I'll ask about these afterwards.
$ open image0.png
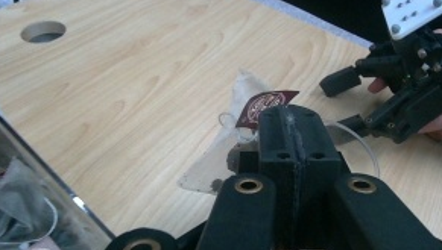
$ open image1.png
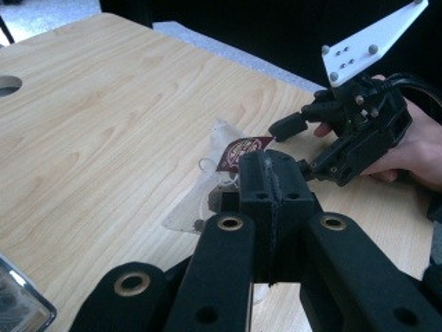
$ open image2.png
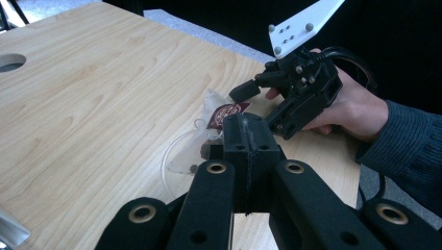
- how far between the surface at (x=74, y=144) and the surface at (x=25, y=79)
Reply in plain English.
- Roughly 15.2 cm in a straight line.
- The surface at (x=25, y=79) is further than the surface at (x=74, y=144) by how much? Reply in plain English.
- Depth difference is 5.9 cm.
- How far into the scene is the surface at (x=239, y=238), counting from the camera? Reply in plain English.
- Roughly 21.6 cm.
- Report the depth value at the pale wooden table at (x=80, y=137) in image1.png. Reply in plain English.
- Approximately 33.7 cm.
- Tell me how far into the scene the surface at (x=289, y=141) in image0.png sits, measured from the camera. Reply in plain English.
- About 9.0 cm from the camera.
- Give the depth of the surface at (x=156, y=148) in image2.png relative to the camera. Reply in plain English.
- Around 27.1 cm.
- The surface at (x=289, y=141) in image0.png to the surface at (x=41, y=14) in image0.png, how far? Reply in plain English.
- Best guess: 46.6 cm.
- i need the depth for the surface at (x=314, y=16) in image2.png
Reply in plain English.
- About 21.1 cm.
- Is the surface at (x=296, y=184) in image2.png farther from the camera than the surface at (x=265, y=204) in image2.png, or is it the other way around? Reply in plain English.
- Farther: the surface at (x=265, y=204) in image2.png
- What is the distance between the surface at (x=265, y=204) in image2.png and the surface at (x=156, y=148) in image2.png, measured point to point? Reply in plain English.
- 20.7 cm
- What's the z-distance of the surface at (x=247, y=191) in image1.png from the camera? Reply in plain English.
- 8.6 cm or so.
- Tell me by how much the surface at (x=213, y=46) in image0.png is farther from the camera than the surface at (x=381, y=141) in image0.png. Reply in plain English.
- That's about 9.5 cm.
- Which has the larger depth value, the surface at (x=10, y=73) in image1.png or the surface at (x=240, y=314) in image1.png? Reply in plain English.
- The surface at (x=10, y=73) in image1.png, it's more distant.
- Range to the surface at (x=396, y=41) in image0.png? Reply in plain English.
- 25.3 cm, roughly.
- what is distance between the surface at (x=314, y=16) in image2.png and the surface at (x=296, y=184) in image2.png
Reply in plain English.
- Straight line: 19.9 cm.
